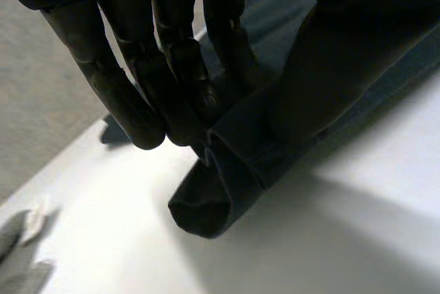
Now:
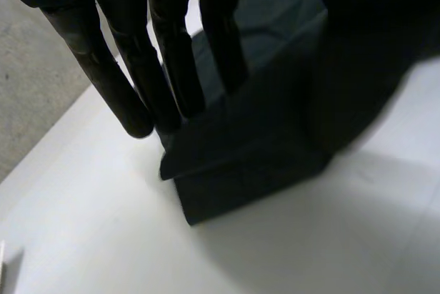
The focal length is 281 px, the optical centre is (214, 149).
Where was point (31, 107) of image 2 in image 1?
[82, 104]
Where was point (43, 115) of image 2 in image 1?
[90, 111]
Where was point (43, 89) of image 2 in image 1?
[93, 90]
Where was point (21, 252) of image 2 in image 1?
[59, 209]
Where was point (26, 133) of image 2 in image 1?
[75, 124]
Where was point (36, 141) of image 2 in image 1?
[81, 132]
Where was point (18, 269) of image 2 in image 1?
[55, 218]
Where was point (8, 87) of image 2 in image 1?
[67, 86]
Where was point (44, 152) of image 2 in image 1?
[86, 141]
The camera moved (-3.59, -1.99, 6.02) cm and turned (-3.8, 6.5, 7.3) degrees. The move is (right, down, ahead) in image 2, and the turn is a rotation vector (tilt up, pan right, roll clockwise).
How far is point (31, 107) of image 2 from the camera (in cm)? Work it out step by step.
In image 1: (82, 104)
Lens distortion: small
Without the rotation = (82, 104) rotated by (3.8, -6.5, -7.3) degrees = (33, 102)
Parallax in y = 102 − 107 = -5 px, too small to triangulate
Estimated depth ≈ 47.9 cm
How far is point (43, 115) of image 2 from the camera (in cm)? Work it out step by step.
In image 1: (90, 111)
Lens distortion: small
Without the rotation = (90, 111) rotated by (3.8, -6.5, -7.3) degrees = (43, 108)
Parallax in y = 108 − 115 = -7 px, too small to triangulate
Estimated depth ≈ 49.3 cm
